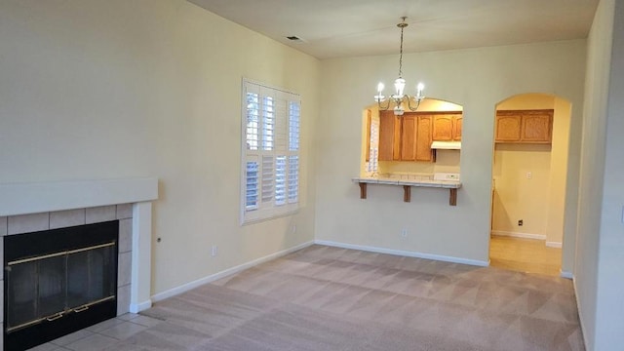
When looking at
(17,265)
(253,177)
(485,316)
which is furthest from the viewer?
(253,177)

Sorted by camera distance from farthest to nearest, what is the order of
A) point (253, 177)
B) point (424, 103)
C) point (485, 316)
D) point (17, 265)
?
point (424, 103) → point (253, 177) → point (485, 316) → point (17, 265)

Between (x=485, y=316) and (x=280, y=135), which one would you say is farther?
(x=280, y=135)

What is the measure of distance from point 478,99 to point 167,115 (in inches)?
159

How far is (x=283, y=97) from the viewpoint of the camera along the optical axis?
237 inches

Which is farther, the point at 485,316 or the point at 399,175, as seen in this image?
the point at 399,175

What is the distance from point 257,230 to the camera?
569 centimetres

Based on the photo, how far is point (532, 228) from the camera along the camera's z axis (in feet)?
26.3

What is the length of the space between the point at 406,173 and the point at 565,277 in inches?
142

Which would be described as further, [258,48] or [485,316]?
[258,48]

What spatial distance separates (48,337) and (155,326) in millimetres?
777

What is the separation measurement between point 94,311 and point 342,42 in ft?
13.9

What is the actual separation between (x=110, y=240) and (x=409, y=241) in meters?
4.19

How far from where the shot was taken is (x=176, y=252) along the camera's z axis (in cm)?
448

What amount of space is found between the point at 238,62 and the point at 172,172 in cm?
161

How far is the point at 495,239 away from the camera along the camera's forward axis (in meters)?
7.94

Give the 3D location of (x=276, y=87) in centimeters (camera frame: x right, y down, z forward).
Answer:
(-48, -118, 588)

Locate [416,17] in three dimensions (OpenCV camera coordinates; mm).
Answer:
(1119, -1692, 4684)

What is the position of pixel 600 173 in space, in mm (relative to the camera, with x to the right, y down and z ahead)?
(2063, -17, 3141)

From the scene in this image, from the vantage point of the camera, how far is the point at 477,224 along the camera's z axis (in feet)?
19.7

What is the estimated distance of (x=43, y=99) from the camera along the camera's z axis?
3191mm

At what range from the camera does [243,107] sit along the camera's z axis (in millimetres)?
5246

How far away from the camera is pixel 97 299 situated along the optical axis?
3723 mm
